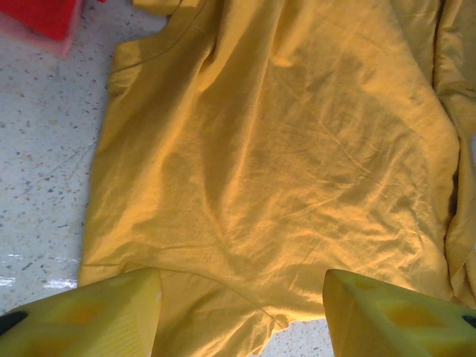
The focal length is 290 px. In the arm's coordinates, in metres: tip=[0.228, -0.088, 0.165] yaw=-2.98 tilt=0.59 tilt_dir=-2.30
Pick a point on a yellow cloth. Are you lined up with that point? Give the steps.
Yellow cloth: pixel (281, 145)
Where the gripper would land: (153, 202)
Gap right in the picture ≈ 0.120 m
Gap up in the picture ≈ 0.044 m
Picture right, in the arm's axes = (cos(yaw), sin(yaw)) = (cos(-2.98), sin(-2.98)) = (-0.987, -0.161)
Picture up, in the arm's axes = (-sin(yaw), cos(yaw)) = (0.161, -0.987)
Move = gap right · picture right + gap up · picture up = 0.120 · (-0.987, -0.161) + 0.044 · (0.161, -0.987) = (-0.111, -0.063) m
New position = tip + move = (0.228, -0.088) + (-0.111, -0.063) = (0.117, -0.151) m
Length of the move = √((-0.111)² + (-0.063)²) = 0.128 m
Lined up (within 0.02 m)? 0.128 ≥ 0.02, so no
